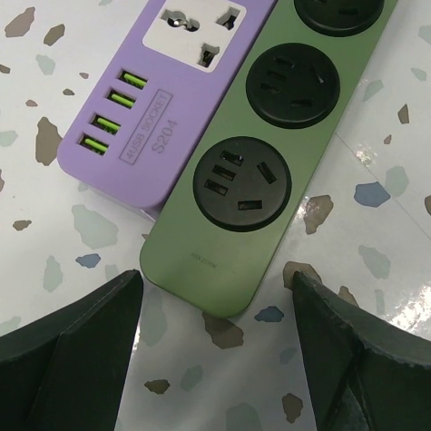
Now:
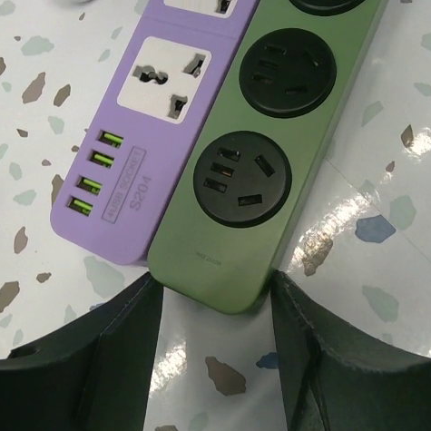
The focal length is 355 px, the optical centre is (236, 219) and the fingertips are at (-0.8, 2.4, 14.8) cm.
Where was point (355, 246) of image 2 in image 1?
[353, 209]
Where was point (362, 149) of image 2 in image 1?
[364, 121]
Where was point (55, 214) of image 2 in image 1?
[64, 150]
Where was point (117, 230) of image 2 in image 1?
[136, 171]
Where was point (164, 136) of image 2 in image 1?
[193, 83]
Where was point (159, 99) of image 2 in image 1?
[189, 46]
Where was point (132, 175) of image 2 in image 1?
[156, 118]
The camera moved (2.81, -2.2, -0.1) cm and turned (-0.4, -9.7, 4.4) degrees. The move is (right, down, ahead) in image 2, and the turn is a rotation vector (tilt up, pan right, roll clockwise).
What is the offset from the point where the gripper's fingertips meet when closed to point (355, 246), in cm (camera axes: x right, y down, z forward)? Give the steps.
In image 1: (353, 209)
Lens distortion: small
Without the rotation = (353, 209) rotated by (0.4, 9.7, -4.4) degrees = (423, 194)
Parallax in x = 423 − 355 = 68 px
Pixels from centre = 423 − 236 = 187 px
Depth = (focal length × move right − pixels from centre × move ahead) ÷ parallax = (355 × 2.81 − 187 × (-0.1)) ÷ 68 = (997.55 − (-18.7)) ÷ 68 = 1016.25 ÷ 68 = 14.9 cm
Right of the camera = (x − centre x) × depth ÷ focal length = (355 − 236) × 14.9 ÷ 355 = 5.0 cm
Down from the camera = (y − centre y) × depth ÷ focal length = (246 − 219) × 14.9 ÷ 355 = 1.1 cm
Offset = (right, down, depth) − fingertips = (5.0, 1.1, 14.9) − (-0.8, 2.4, 14.8) = (5.8, -1.3, 0.1) cm
Between the fingers? no
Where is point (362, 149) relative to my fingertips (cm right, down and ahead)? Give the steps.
In image 1: (364, 121)
Lens distortion: small
Without the rotation = (364, 121) rotated by (0.4, 9.7, -4.4) degrees = (428, 98)
Parallax in x = 428 − 362 = 66 px
Pixels from centre = 428 − 236 = 192 px
Depth = (focal length × move right − pixels from centre × move ahead) ÷ parallax = (355 × 2.81 − 192 × (-0.1)) ÷ 66 = (997.55 − (-19.2)) ÷ 66 = 1016.75 ÷ 66 = 15.4 cm
Right of the camera = (x − centre x) × depth ÷ focal length = (362 − 236) × 15.4 ÷ 355 = 5.5 cm
Down from the camera = (y − centre y) × depth ÷ focal length = (149 − 219) × 15.4 ÷ 355 = -3.0 cm
Offset = (right, down, depth) − fingertips = (5.5, -3.0, 15.4) − (-0.8, 2.4, 14.8) = (6.3, -5.4, 0.6) cm
Between the fingers? no
